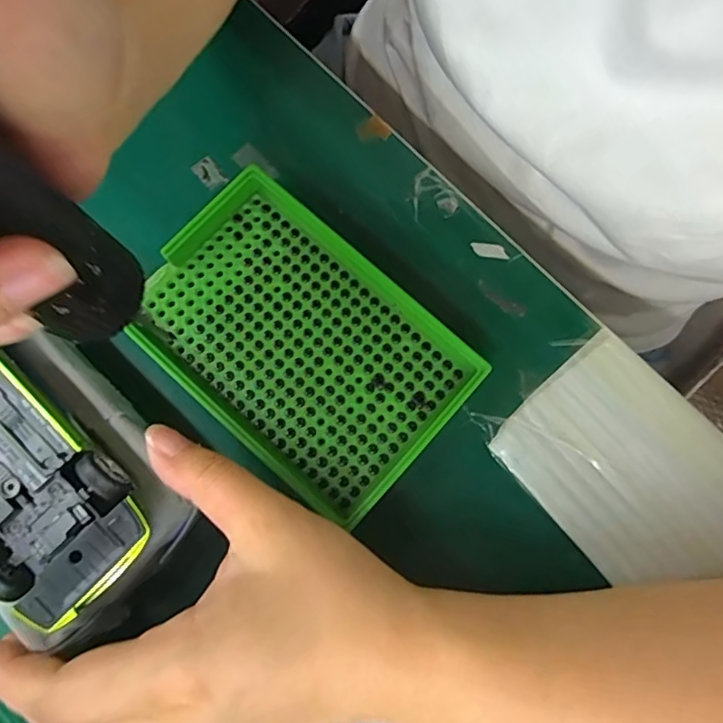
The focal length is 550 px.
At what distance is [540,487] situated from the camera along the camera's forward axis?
0.239 metres

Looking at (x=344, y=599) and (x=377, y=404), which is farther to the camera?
(x=377, y=404)

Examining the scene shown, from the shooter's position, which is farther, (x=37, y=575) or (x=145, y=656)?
(x=37, y=575)

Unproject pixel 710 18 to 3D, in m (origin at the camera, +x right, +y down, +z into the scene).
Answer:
(0.118, -0.116, 0.187)

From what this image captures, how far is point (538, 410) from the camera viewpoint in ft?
0.808

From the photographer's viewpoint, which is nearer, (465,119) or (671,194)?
(671,194)

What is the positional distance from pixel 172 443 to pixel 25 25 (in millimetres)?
132

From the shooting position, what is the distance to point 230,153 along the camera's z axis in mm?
273

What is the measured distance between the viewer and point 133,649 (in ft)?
0.552

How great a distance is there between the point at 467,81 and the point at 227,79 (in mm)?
117

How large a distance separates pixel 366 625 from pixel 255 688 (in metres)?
0.038

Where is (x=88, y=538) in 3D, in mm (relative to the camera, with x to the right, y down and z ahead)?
(-94, 61, 190)

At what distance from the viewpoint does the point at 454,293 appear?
0.259 metres

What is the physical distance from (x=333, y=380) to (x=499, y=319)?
0.273ft

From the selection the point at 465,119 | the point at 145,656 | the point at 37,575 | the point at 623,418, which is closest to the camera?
the point at 145,656

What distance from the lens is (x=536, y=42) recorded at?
231 mm

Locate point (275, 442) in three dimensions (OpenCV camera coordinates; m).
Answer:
(-0.036, 0.034, 0.231)

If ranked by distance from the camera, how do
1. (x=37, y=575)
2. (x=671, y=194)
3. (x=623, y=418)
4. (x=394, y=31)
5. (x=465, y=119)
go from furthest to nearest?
(x=394, y=31) → (x=465, y=119) → (x=623, y=418) → (x=671, y=194) → (x=37, y=575)

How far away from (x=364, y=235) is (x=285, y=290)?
0.049 meters

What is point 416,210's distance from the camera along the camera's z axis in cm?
26.5

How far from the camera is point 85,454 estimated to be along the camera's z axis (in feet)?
0.640

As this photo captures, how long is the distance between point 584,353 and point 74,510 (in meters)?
0.217

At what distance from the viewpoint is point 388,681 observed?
0.175 metres
